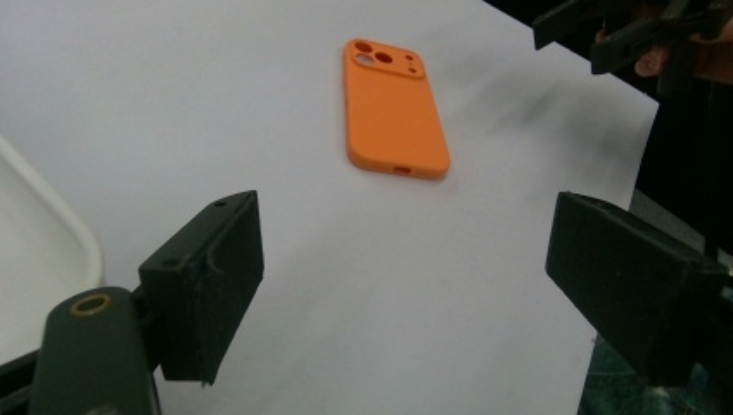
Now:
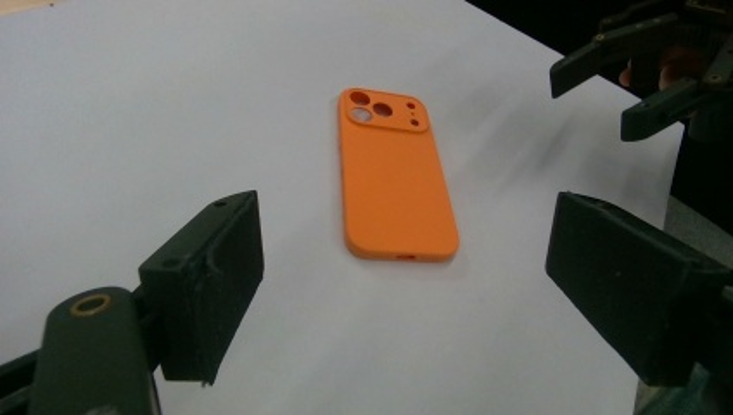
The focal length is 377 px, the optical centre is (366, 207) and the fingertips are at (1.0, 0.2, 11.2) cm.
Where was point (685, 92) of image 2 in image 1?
[644, 28]
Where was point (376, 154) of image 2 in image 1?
[377, 90]
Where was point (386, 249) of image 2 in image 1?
[385, 159]
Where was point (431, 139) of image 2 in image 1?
[426, 84]
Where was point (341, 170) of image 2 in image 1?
[345, 99]
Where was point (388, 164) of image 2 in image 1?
[388, 98]
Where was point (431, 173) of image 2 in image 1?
[426, 109]
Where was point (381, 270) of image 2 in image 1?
[379, 180]
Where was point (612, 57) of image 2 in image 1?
[588, 15]
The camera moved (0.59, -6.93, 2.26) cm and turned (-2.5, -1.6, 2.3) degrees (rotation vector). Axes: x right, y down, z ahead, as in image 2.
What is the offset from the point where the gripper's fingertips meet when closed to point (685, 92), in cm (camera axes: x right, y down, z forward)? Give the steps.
Same point in image 1: (644, 28)
Lens distortion: small
With the camera's turn undone = (644, 28) rotated by (2.5, 1.6, -2.3) degrees = (659, -9)
Shift in y = -9 - 92 = -101 px
Pixels from centre = -9 - 207 = -216 px
Depth = (focal length * move down - pixels from centre * move ahead) / shift = (377 * (-6.93) - (-216) * 2.26) / (-101) = (-2612.61 - (-488.16)) / (-101) = -2124.45 / (-101) = 21.0 cm
Right of the camera ~ 18.0 cm
Down from the camera ~ -6.5 cm
Offset = (right, down, depth) - fingertips = (18.0, -6.5, 21.0) - (1.0, 0.2, 11.2) = (17.0, -6.7, 9.8) cm
Between the fingers? no
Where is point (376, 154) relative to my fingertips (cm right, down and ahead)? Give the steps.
Same point in image 1: (377, 90)
Lens distortion: small
With the camera's turn undone = (377, 90) rotated by (2.5, 1.6, -2.3) degrees = (383, 71)
Shift in y = 71 - 154 = -83 px
Pixels from centre = 71 - 207 = -136 px
Depth = (focal length * move down - pixels from centre * move ahead) / shift = (377 * (-6.93) - (-136) * 2.26) / (-83) = (-2612.61 - (-307.36)) / (-83) = -2305.25 / (-83) = 27.8 cm
Right of the camera = (x - centre x) * depth / focal length = (376 - 366) * 27.8 / 377 = 0.7 cm
Down from the camera = (y - centre y) * depth / focal length = (154 - 207) * 27.8 / 377 = -3.9 cm
Offset = (right, down, depth) - fingertips = (0.7, -3.9, 27.8) - (1.0, 0.2, 11.2) = (-0.3, -4.1, 16.6) cm
Between the fingers? no
